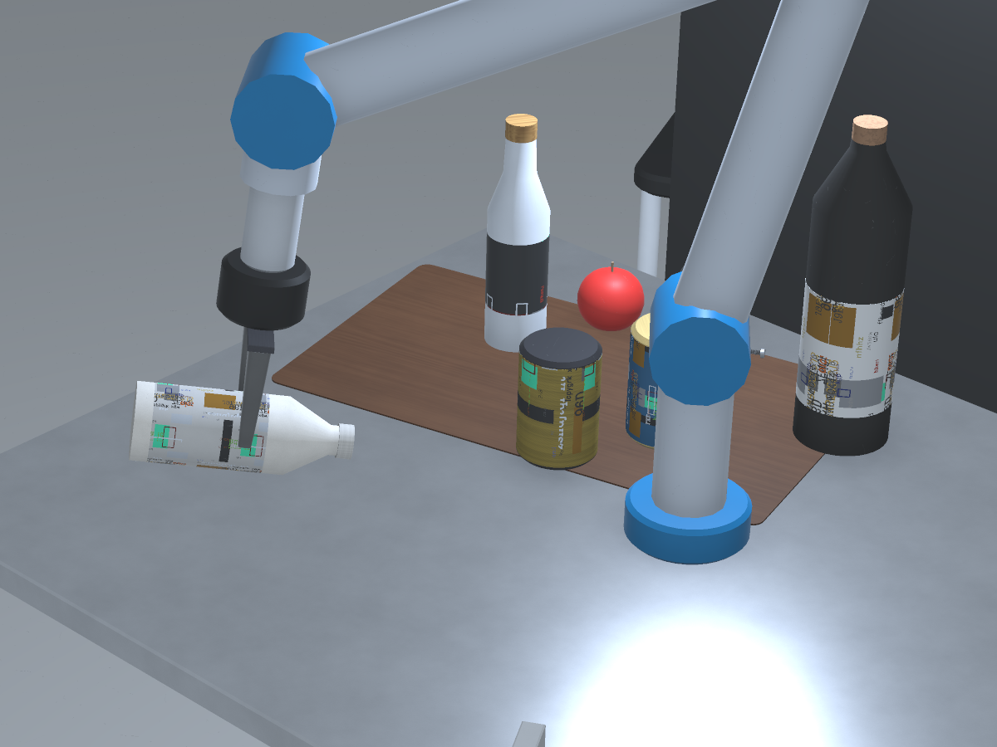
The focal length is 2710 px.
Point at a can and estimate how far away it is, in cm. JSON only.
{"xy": [558, 398], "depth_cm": 238.7}
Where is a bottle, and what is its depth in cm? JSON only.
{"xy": [853, 299], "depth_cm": 238.5}
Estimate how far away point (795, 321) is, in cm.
307.2
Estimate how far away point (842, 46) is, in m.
2.092
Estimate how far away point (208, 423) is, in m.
2.279
